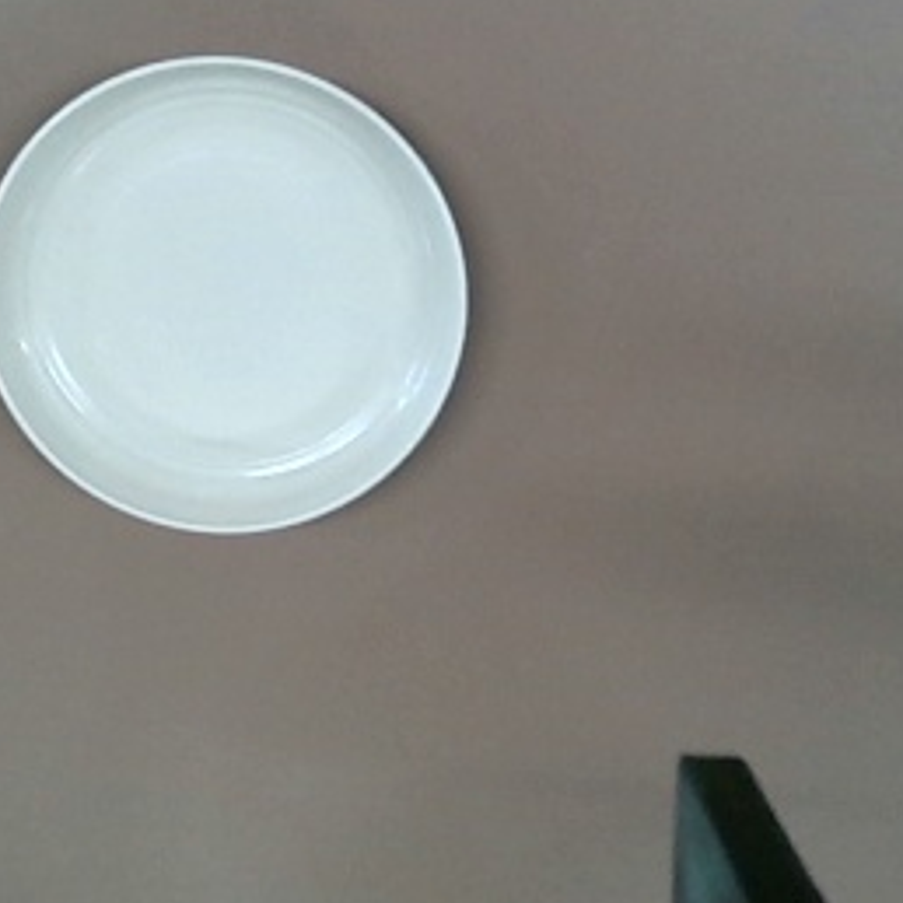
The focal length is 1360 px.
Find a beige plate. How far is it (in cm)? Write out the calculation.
Position in the image: (225, 295)
Edge pixels: (220, 57), (220, 533)
Apparent span = 533 - 57 = 476 px
Actual span ≈ 20.2 cm
Depth = focal length · actual span / apparent span = 1360 · 20.2 / 476 = 57.7 cm
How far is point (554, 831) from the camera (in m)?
0.631
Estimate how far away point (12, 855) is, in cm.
64.2
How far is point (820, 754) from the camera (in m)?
0.619
